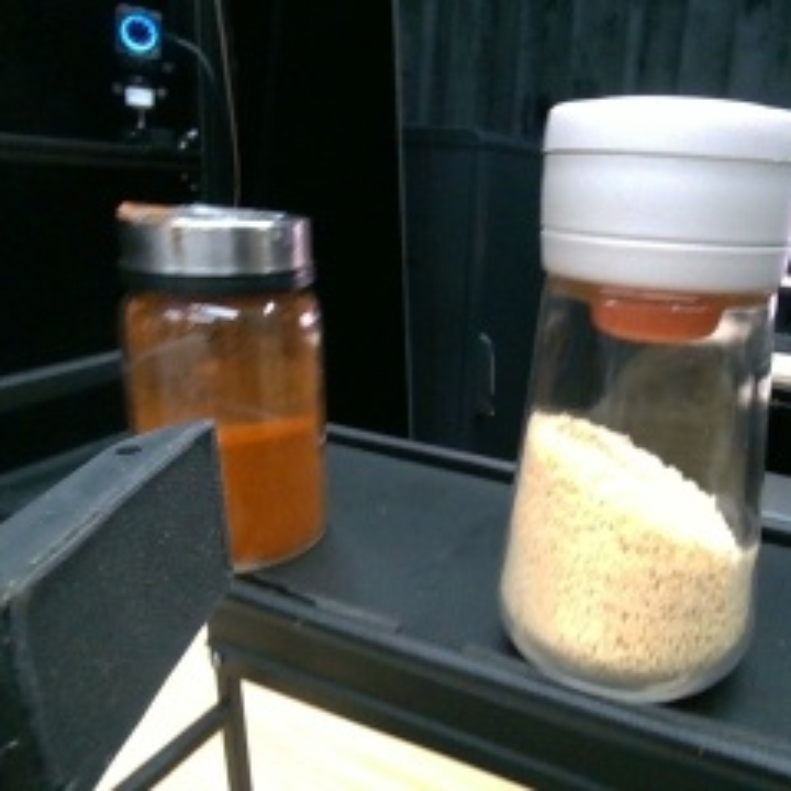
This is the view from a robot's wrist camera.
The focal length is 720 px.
- If the picture loses rows of pixels from its bottom, does the thick white lid at 673,169 outlast the orange jar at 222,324?
A. yes
B. no
- A
- Would a coin placed midway between the orange jar and the thick white lid at 673,169 be on the left of the thick white lid at 673,169 in the photo?
A. no
B. yes
- B
- Would a robot be mistaken if it reported that the thick white lid at 673,169 appears left of the orange jar in the camera image?
A. no
B. yes
- B
